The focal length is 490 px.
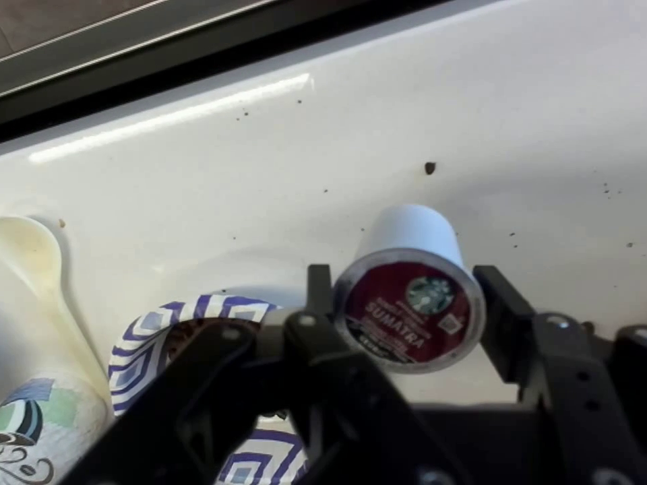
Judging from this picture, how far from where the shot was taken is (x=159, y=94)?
9.23 inches

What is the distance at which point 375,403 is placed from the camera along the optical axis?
0.088 metres

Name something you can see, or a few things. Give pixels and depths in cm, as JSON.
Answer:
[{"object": "counter", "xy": [212, 168], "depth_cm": 24.0}, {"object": "k-cup", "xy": [410, 313], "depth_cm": 14.8}]

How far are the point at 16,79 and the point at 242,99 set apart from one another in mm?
157

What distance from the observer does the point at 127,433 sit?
0.085 metres

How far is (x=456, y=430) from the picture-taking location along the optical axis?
0.296 ft

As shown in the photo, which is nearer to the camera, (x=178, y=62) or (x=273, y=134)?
(x=273, y=134)

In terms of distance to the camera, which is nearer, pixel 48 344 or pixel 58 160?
pixel 58 160

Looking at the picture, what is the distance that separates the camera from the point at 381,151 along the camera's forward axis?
22.8 centimetres

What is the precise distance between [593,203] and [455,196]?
0.062 metres

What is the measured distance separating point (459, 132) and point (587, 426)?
0.160 m

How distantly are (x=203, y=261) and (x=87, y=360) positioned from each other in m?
0.117

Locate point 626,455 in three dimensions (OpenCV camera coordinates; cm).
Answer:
(4.5, 3.2, 7.4)

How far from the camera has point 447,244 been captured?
15.6 cm

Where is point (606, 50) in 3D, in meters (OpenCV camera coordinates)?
(0.112, -0.076, 0.199)

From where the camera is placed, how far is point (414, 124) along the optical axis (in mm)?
221

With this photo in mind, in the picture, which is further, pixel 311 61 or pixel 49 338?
pixel 49 338

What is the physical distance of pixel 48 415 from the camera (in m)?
0.295
